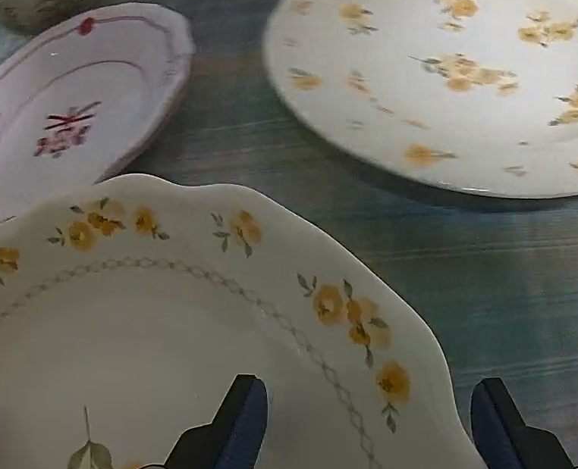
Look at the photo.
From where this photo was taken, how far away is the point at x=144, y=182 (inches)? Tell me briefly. Estimated at 5.6 inches.
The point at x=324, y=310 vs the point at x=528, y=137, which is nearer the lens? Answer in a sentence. The point at x=324, y=310 sits closer.
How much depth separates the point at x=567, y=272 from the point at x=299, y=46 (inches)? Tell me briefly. Around 1.7 inches deeper.
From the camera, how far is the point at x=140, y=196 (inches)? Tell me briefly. 5.6 inches or so.
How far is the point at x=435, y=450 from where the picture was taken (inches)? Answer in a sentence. The depth is 3.5 inches.
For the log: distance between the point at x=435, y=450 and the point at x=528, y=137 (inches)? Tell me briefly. Just about 6.3 inches.
